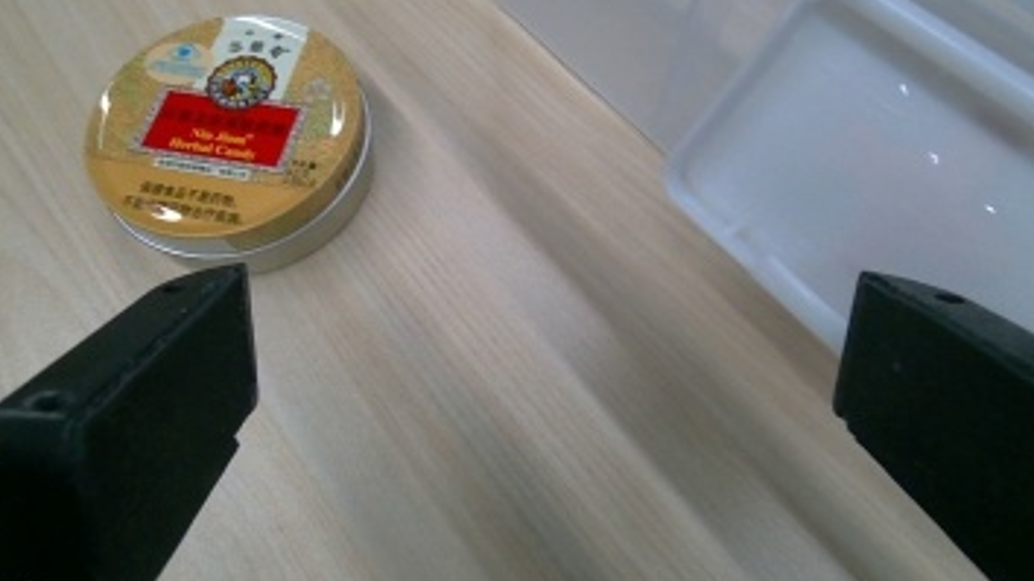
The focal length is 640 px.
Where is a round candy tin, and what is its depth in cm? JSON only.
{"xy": [229, 124], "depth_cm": 16.0}
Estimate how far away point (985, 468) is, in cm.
6.7
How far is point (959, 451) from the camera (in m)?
0.07
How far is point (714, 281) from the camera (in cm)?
16.2
